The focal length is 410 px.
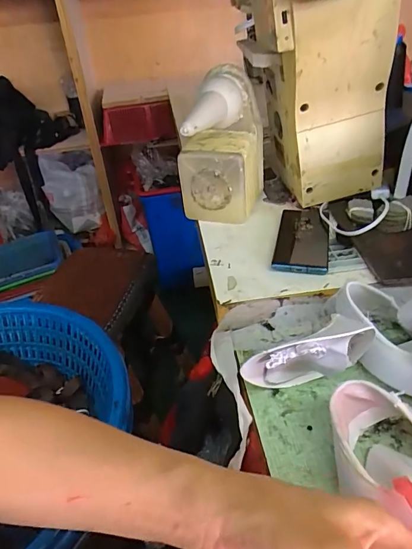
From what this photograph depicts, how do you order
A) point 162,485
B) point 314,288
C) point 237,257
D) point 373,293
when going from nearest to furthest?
point 162,485 < point 373,293 < point 314,288 < point 237,257

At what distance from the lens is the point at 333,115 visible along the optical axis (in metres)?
0.576

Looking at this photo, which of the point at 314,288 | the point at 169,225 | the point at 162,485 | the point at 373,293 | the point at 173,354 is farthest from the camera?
the point at 169,225

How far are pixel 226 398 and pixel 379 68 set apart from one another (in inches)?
18.67

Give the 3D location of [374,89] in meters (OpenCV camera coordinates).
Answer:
(0.234, -0.257, 0.564)

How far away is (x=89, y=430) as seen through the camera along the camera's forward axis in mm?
255

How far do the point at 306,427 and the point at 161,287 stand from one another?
1323 millimetres

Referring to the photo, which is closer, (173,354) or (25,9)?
(173,354)

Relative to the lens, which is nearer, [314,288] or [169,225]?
[314,288]

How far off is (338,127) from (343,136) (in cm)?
1.8

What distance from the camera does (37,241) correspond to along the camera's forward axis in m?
1.706

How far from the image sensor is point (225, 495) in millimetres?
199

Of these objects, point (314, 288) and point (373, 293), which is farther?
point (314, 288)

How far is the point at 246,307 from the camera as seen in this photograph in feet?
1.642

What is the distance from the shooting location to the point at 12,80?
5.965 feet

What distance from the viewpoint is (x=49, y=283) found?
1.067 meters

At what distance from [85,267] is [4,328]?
29.0 cm

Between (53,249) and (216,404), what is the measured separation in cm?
140.6

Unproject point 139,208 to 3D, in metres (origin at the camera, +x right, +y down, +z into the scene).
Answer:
(-0.283, -0.281, 1.718)

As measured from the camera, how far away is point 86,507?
0.229 meters

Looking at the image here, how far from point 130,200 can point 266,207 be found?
1.187 m

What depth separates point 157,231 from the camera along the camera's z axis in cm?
161.4

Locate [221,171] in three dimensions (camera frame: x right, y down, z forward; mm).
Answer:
(23, -152, 595)
